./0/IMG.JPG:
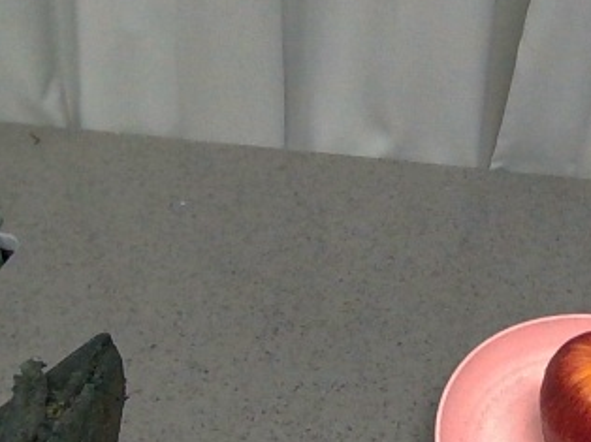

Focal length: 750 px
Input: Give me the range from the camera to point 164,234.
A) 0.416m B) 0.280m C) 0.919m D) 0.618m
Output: D
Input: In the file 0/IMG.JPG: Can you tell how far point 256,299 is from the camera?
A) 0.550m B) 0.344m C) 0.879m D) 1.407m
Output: A
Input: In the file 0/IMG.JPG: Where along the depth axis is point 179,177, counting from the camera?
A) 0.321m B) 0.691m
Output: B
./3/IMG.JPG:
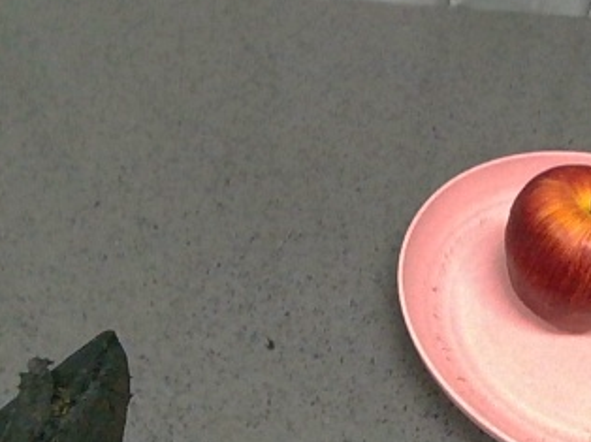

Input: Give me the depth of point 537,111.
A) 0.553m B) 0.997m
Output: A
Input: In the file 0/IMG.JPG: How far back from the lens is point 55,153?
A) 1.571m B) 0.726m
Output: B
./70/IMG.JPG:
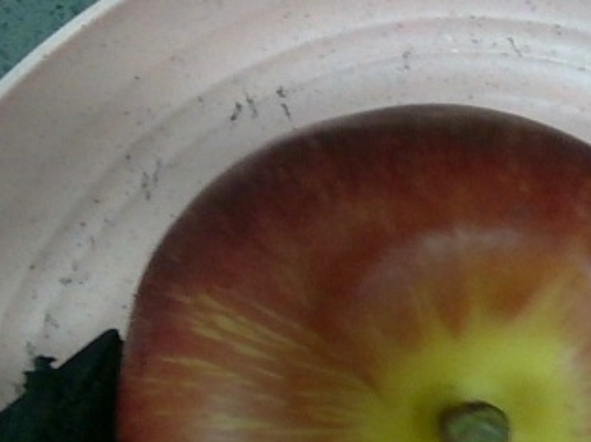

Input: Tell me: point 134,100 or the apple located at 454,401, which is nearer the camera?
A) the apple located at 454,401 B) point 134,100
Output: A
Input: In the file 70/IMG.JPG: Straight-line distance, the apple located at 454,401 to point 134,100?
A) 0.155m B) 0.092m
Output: B
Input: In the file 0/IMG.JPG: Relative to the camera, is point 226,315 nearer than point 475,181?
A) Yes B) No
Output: A
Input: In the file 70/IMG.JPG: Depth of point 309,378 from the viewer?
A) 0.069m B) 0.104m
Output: A
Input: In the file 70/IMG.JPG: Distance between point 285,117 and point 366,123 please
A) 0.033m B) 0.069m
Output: B
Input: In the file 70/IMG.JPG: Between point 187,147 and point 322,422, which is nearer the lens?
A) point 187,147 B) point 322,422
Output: B
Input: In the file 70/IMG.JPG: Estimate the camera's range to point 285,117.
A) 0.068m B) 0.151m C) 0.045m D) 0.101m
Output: B
